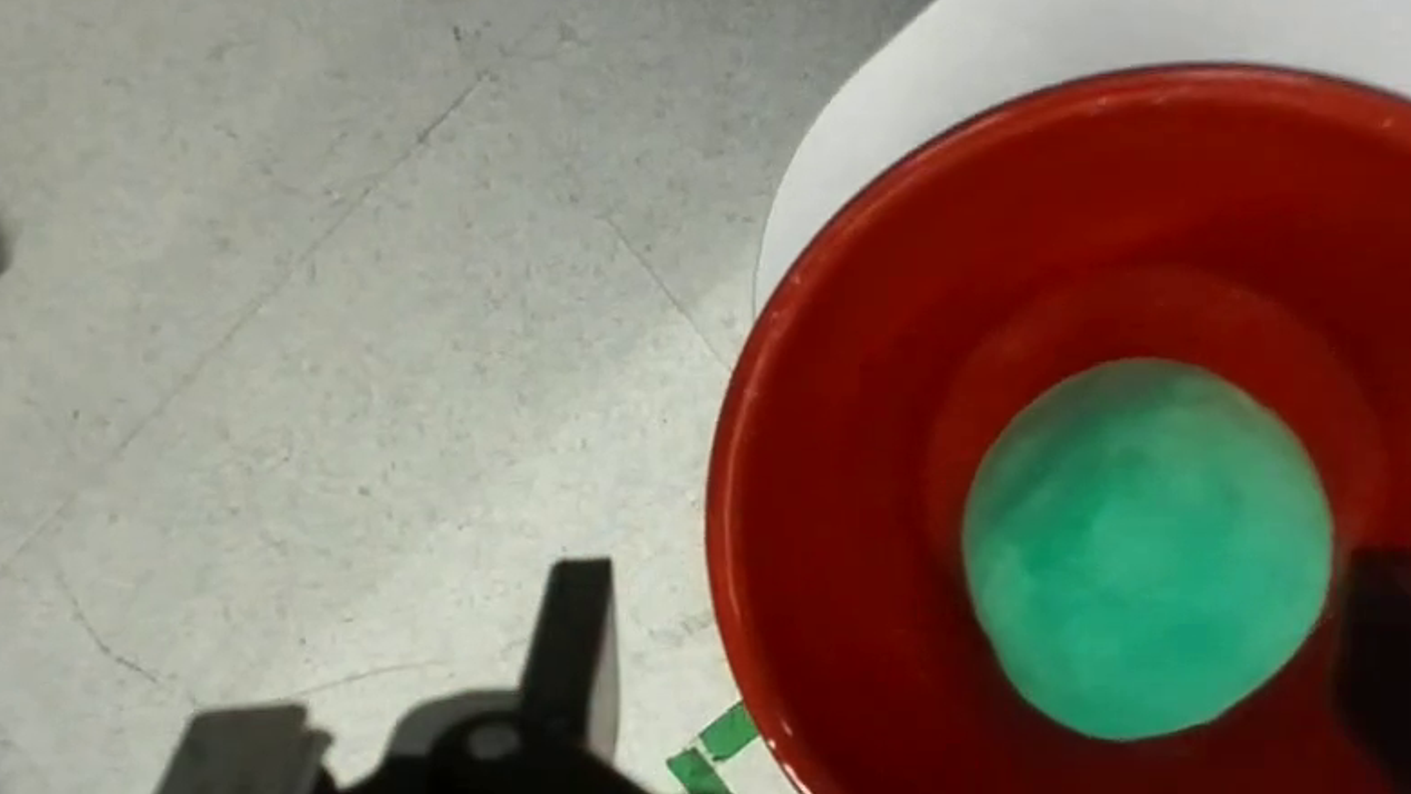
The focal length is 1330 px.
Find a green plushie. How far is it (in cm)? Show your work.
Position in the image: (1149, 507)
Endpoints: (1066, 382), (1228, 708)
Apparent span = sqrt((1228 - 1066)**2 + (708 - 382)**2) = 364 px
True span ~ 6.0 cm
Depth = focal length * true span / apparent span = 1330 * 6.0 / 364 = 21.9 cm
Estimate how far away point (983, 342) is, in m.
0.272
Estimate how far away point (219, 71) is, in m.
0.828
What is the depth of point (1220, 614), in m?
0.207
